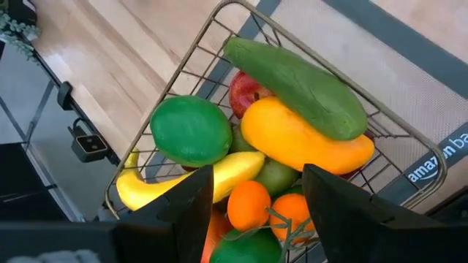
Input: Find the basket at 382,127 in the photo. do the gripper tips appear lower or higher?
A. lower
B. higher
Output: A
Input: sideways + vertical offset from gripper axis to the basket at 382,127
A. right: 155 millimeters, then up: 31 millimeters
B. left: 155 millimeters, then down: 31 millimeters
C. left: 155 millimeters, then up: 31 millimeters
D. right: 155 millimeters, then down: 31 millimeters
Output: D
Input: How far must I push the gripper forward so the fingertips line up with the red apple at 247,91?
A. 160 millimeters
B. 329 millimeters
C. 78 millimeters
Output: A
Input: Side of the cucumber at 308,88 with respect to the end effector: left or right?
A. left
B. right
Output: B
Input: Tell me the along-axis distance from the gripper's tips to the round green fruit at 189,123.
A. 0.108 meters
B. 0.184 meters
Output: A
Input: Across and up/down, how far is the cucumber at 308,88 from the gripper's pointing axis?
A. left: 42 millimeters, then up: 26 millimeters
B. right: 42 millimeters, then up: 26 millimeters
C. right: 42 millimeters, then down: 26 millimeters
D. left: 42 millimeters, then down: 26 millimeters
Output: B
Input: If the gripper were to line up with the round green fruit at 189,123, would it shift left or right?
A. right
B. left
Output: B
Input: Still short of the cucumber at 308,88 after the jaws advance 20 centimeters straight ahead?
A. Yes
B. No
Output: B
